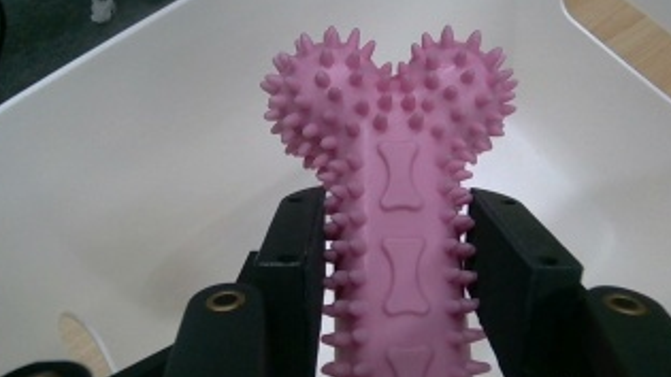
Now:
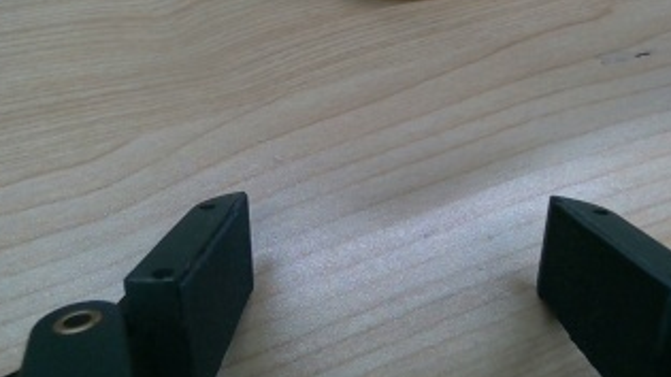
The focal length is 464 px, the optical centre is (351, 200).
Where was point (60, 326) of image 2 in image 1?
on the gripper
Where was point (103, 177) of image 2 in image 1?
out of view
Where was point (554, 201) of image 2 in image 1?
on the gripper
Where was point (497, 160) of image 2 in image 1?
out of view
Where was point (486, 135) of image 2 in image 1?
out of view
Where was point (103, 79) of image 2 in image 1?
out of view
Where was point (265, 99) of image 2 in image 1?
out of view
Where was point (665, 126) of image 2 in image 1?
out of view
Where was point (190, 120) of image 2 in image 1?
out of view
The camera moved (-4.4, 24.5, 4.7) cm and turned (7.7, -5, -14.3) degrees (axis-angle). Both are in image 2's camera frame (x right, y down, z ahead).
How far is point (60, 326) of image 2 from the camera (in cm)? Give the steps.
Same point in image 1: it moves with the camera, so can't triangulate
Depth ≈ 5.9 cm
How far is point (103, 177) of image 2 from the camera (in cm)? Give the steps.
Same point in image 1: out of view, so can't triangulate
Depth ≈ 12.1 cm
